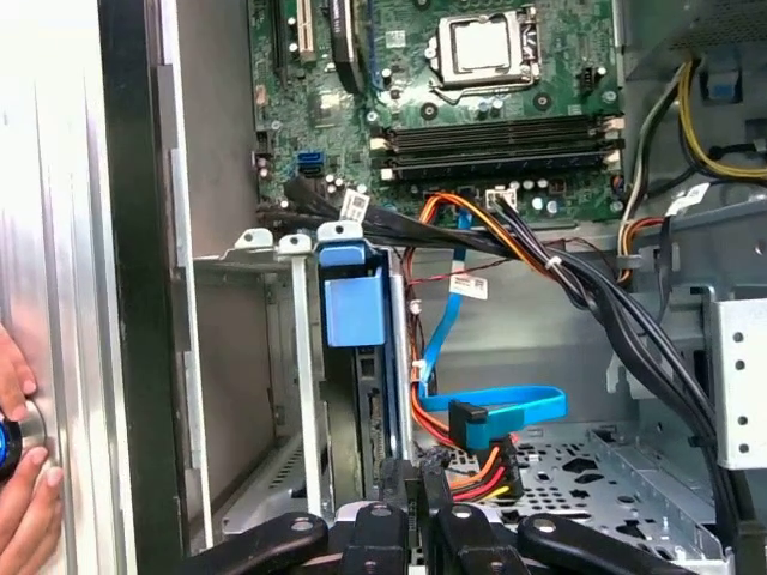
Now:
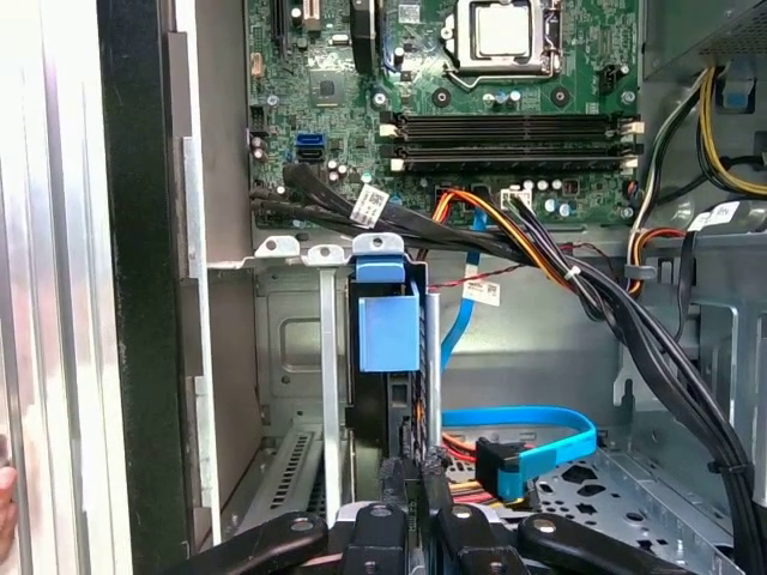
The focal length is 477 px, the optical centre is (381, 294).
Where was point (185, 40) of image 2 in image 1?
[171, 70]
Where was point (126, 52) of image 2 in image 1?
[123, 83]
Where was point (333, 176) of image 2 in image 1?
[331, 189]
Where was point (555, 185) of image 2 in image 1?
[541, 183]
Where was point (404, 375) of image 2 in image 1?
[371, 350]
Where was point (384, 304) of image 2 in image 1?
[347, 285]
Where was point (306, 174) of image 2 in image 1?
[298, 185]
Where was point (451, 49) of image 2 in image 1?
[435, 67]
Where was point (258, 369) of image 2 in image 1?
[271, 372]
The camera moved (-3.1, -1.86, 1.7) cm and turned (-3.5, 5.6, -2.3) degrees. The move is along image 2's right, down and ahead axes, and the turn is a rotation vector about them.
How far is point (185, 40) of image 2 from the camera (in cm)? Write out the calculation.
Same point in image 1: (171, 70)
Lens distortion: small
Without the rotation = (171, 70) rotated by (3.5, -5.6, 2.3) degrees = (115, 11)
Disparity in x = 115 - 185 = -70 px
Pixels from centre = 115 - 381 = -266 px
Depth = (focal length * move right - pixels from centre * move ahead) / disparity = (477 * (-3.1) - (-266) * 1.7) / (-70) = (-1478.7 - (-452.2)) / (-70) = -1026.5 / (-70) = 14.7 cm
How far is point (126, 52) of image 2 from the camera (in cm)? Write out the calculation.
Same point in image 1: (123, 83)
Lens distortion: small
Without the rotation = (123, 83) rotated by (3.5, -5.6, 2.3) degrees = (60, 20)
Disparity in x = 60 - 126 = -66 px
Pixels from centre = 60 - 381 = -321 px
Depth = (focal length * move right - pixels from centre * move ahead) / disparity = (477 * (-3.1) - (-321) * 1.7) / (-66) = (-1478.7 - (-545.7)) / (-66) = -933 / (-66) = 14.1 cm
